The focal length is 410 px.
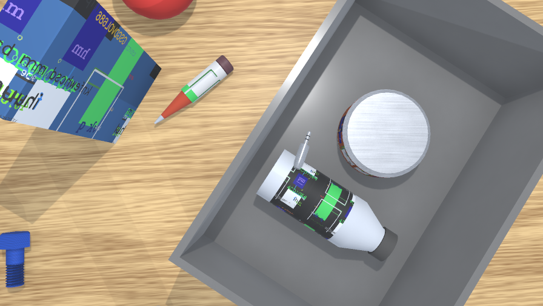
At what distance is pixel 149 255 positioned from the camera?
1.366 feet

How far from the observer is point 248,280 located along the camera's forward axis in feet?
1.162

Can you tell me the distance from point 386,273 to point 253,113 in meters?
0.213

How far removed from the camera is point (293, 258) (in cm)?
41.6

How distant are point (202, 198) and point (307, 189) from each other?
0.380 ft

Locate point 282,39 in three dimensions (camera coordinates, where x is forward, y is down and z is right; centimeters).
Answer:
(43.1, -11.9, 1.2)

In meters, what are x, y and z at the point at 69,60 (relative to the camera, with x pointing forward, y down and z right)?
(0.268, -0.060, -0.132)

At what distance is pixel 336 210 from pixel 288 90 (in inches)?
4.92

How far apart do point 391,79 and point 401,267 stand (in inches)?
7.62

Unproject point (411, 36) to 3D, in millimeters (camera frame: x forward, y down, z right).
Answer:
(428, -121, 146)

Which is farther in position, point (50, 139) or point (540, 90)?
point (50, 139)

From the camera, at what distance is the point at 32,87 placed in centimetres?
24.8

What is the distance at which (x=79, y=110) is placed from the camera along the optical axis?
0.316 metres

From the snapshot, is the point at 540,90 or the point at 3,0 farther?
the point at 3,0

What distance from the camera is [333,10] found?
31.1cm

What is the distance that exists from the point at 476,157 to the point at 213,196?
27.1cm

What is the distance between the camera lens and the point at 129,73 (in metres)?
0.362

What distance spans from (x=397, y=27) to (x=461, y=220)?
0.205 metres

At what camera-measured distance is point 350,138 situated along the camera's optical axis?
38.8 cm

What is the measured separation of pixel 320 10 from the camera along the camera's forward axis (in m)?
0.434
